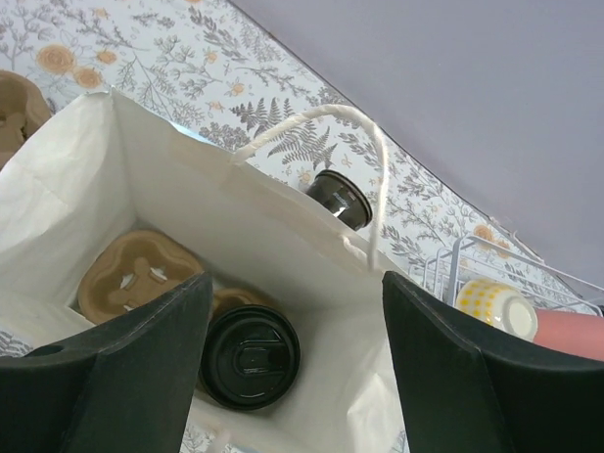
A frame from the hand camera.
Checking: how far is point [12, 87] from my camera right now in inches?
~15.0 inches.
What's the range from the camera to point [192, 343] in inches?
~4.8 inches.
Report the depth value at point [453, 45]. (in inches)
~18.4 inches.
